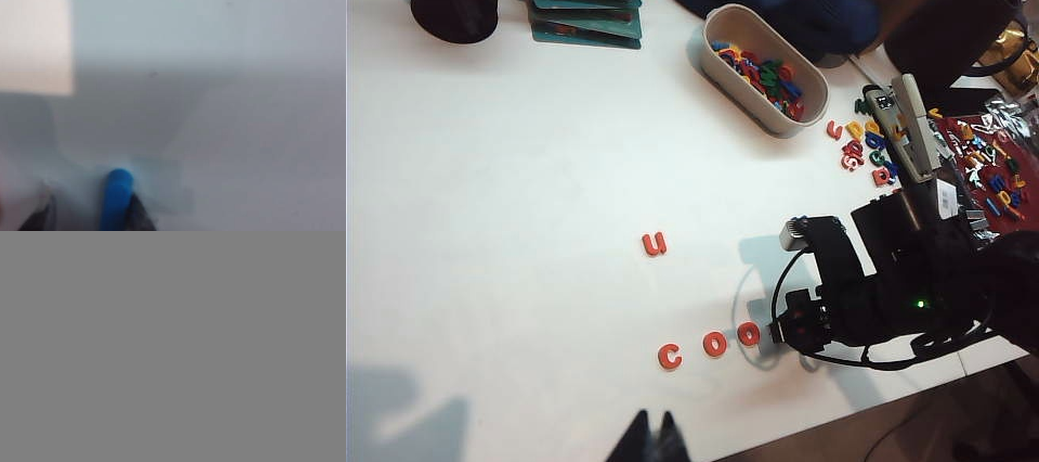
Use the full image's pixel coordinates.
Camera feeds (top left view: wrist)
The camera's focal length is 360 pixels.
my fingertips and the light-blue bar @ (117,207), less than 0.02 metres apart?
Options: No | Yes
Yes
